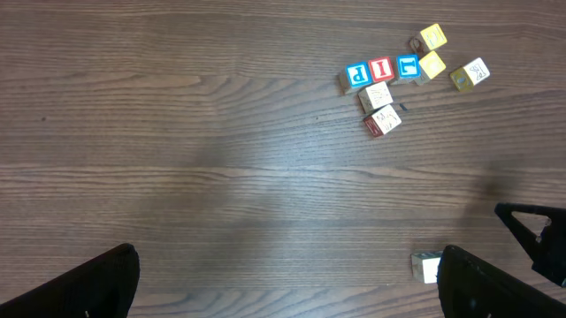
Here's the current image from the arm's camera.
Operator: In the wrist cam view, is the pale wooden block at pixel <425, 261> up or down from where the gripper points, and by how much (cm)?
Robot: Nudge it 21 centimetres down.
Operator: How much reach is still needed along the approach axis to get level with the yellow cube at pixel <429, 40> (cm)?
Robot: Estimated 35 centimetres.
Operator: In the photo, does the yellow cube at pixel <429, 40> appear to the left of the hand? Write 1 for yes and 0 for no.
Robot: 0
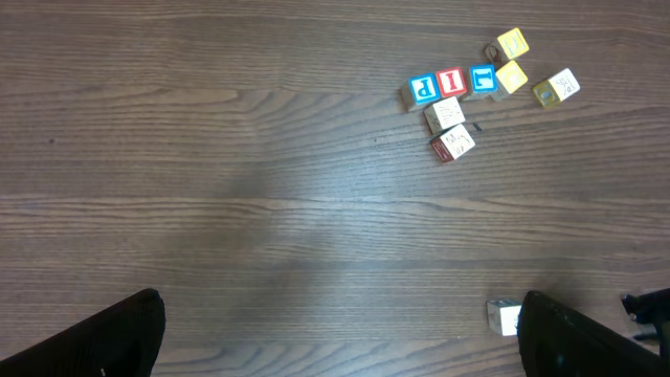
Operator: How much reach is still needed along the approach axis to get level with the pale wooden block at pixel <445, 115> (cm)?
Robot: Estimated 30 centimetres.
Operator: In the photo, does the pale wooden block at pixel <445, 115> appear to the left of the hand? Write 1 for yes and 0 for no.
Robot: 0
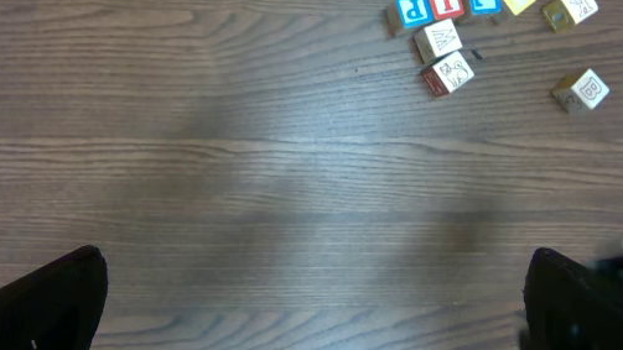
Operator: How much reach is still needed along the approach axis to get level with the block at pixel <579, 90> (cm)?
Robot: Estimated 29 centimetres.
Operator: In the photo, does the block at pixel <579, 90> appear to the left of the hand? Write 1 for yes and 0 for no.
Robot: 0
